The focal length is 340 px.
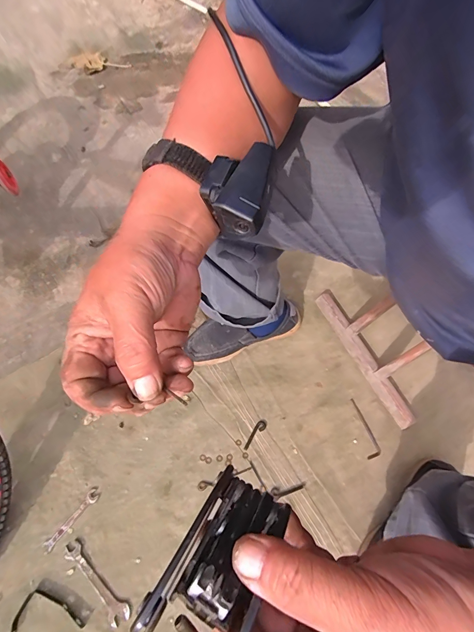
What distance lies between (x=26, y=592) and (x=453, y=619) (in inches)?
26.90

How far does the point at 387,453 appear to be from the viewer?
0.642 metres

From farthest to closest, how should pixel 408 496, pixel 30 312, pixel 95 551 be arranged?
pixel 30 312
pixel 95 551
pixel 408 496

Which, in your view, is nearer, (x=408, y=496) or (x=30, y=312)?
(x=408, y=496)

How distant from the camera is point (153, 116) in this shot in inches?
47.85

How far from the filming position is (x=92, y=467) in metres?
0.642

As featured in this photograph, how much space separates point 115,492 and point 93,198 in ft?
2.713

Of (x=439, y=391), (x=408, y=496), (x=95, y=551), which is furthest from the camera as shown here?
(x=439, y=391)

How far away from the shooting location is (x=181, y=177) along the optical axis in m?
0.250

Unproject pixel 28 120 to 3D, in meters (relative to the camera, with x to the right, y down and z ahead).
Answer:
(-0.744, -0.698, 1.230)

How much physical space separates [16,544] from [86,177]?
979 millimetres

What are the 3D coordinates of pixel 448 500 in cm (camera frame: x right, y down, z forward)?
(28.3, 24.6, 45.3)

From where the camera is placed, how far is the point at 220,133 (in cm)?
26.2

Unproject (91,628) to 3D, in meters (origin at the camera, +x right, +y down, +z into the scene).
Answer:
(-0.227, 0.487, 0.533)

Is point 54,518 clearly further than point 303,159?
Yes

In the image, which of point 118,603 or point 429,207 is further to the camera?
point 118,603

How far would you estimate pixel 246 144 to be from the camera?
0.881 feet

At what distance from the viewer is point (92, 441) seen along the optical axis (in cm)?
66.1

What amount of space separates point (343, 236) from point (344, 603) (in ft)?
1.157

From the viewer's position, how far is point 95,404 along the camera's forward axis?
201mm

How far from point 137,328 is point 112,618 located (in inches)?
23.09

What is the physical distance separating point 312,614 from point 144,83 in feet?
5.159

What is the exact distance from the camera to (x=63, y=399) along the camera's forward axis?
715mm
